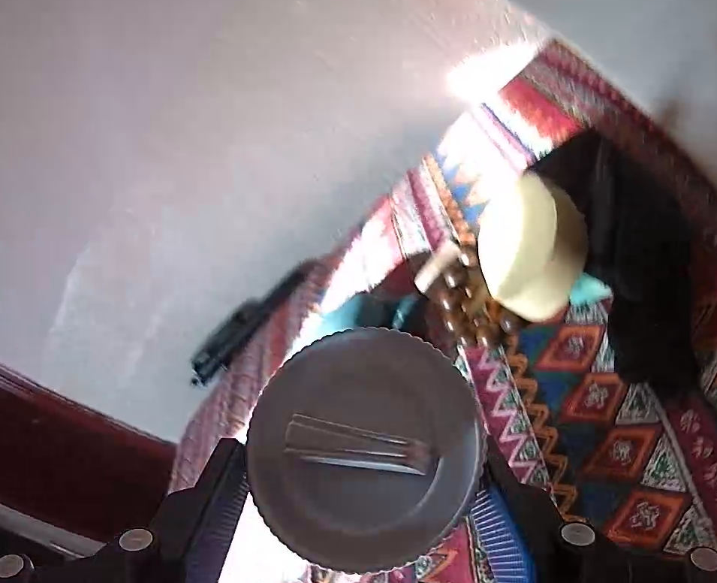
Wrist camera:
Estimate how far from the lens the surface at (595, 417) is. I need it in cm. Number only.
20
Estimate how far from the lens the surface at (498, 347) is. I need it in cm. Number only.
27
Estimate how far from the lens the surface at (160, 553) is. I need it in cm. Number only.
7
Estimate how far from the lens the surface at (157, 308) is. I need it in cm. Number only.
67
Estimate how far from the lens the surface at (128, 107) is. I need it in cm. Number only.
50
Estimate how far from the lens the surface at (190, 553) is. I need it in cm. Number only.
7
